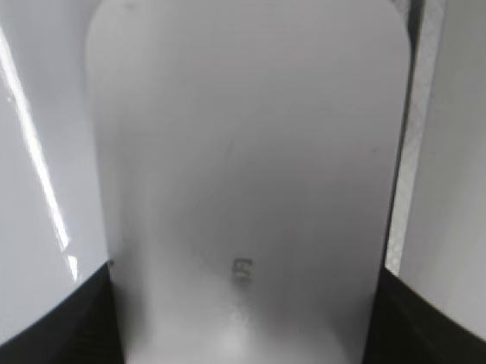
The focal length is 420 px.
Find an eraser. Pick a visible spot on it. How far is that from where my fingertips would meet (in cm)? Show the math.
Where the fingertips would meet: at (239, 281), depth ≈ 12.1 cm
Eraser: at (242, 209), depth ≈ 9.6 cm
Forward = object depth - fingertip depth = 9.6 - 12.1 = -2.5 cm
Right of the fingertips ≈ 0.1 cm
Down from the fingertips ≈ -2.2 cm
Straight-line distance = sqrt(forward^2 + right^2 + down^2) = sqrt((-2.5)^2 + 0.1^2 + (-2.2)^2) = 3.3 cm
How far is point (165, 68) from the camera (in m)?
0.09
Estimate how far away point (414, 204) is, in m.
0.14
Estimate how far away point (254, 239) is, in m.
0.10
